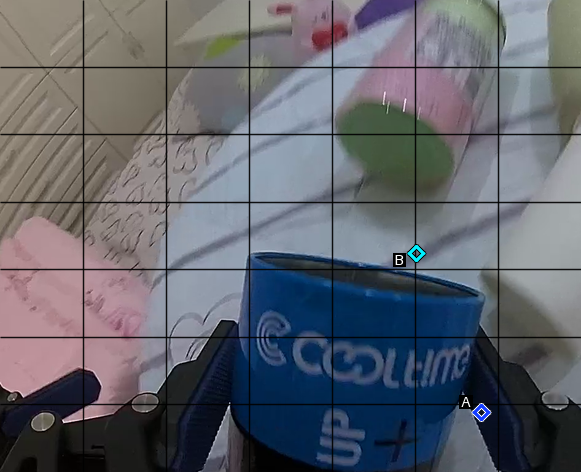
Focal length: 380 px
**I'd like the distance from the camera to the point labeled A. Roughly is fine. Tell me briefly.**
Depth: 80 mm.

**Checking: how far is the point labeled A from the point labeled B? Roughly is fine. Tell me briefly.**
Close to 105 mm.

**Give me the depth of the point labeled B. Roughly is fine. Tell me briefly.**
Depth: 177 mm.

